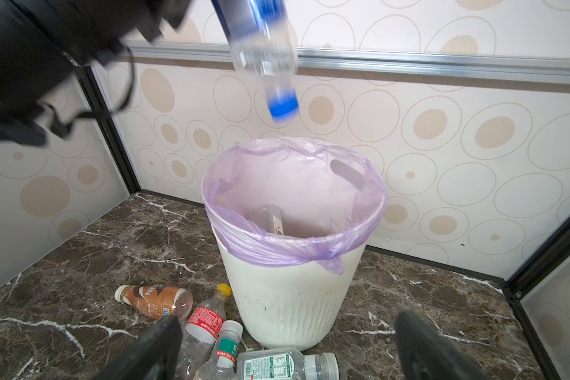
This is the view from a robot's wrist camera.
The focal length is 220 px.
<question>Should an alarm that triggers when the red-labelled yellow-capped bottle located at x=207, y=317 is right of the gripper in the camera view stay silent?
[A] yes
[B] no</question>
<answer>[A]</answer>
<question>Pulled directly away from the camera, would the red-labelled yellow-capped bottle located at x=207, y=317 lead the way ahead of the lilac liner located at x=280, y=242?
[A] no
[B] yes</question>
<answer>[B]</answer>
<question>Suppose the image were accidentally flipped horizontally. Would the white cap located at x=331, y=368 then show up to the right or left of the green-labelled white-capped bottle located at x=227, y=347?
[A] left
[B] right</question>
<answer>[A]</answer>
<question>Gripper's leading side when heading for the white cap located at x=331, y=368, camera view: right or left?
[A] right
[B] left</question>
<answer>[A]</answer>
<question>When rendering a z-buffer whose values increase with distance from the camera, which has the larger value, the green-labelled white-capped bottle located at x=227, y=347 or the lilac liner located at x=280, y=242?
[A] the green-labelled white-capped bottle
[B] the lilac liner</question>
<answer>[A]</answer>
